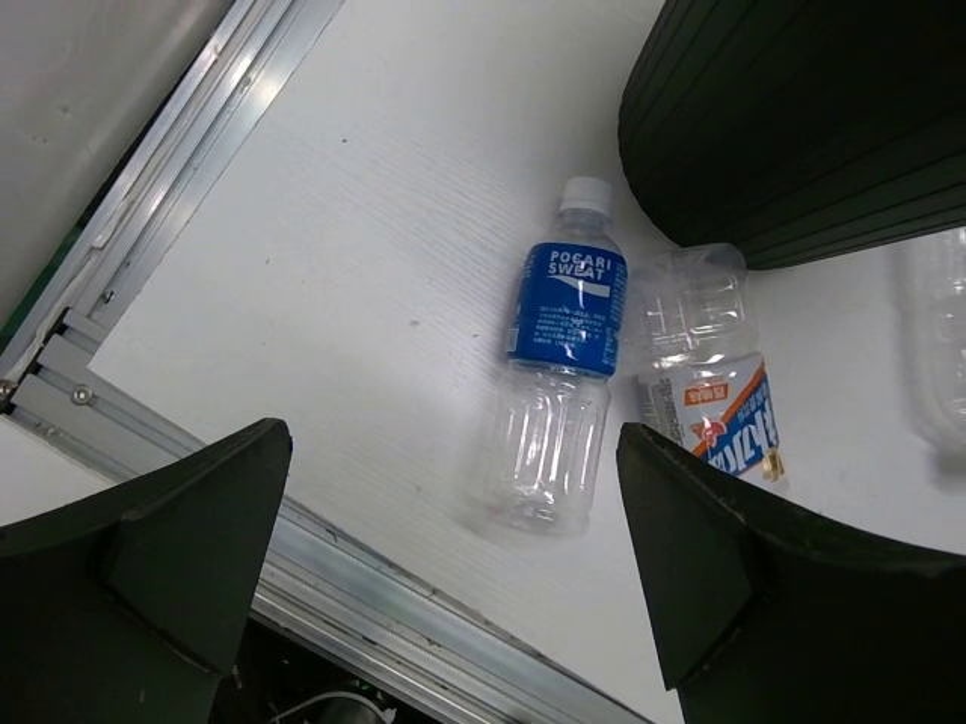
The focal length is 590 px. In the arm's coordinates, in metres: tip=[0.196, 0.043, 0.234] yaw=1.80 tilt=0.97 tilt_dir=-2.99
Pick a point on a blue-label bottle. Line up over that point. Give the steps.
Blue-label bottle: at (565, 370)
Going straight down, the gripper lands at: (424, 423)
Offset right in the picture ≈ 0.076 m
Offset up in the picture ≈ 0.030 m
Picture right, in the arm's axes = (cos(yaw), sin(yaw)) = (cos(1.80), sin(1.80)) = (-0.227, 0.974)
Picture up, in the arm's axes = (-sin(yaw), cos(yaw)) = (-0.974, -0.227)
Move = offset right × picture right + offset up × picture up = 0.076 × (-0.227, 0.974) + 0.030 × (-0.974, -0.227) = (-0.046, 0.067) m
Target = tip + move = (0.196, 0.043) + (-0.046, 0.067) = (0.150, 0.110) m
Length of the move = √((-0.046)² + 0.067²) = 0.081 m
Lined up to begin with (within 0.02 m)? 0.081 ≥ 0.02, so no
